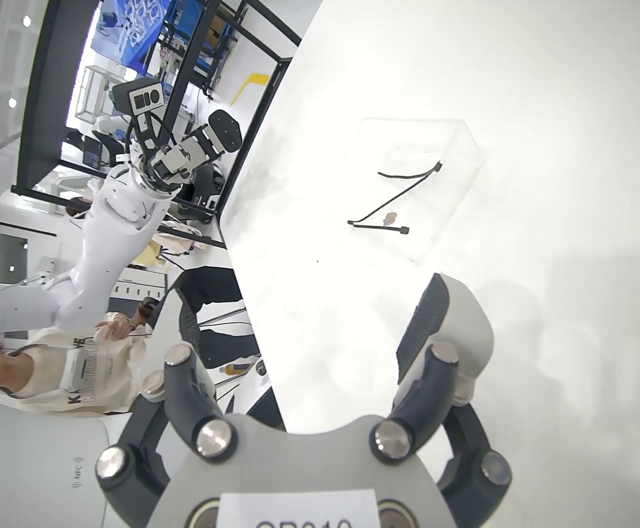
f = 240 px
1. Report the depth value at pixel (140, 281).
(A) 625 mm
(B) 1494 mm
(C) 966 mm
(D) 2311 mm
D
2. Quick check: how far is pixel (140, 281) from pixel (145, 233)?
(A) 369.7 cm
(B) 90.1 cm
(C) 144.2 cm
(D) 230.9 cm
D
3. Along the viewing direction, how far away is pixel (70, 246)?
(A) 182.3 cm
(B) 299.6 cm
B
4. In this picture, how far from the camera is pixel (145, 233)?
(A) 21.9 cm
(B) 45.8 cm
B
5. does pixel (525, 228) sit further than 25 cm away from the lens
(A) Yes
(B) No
B
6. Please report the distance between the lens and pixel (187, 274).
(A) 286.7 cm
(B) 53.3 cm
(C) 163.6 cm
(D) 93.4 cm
D
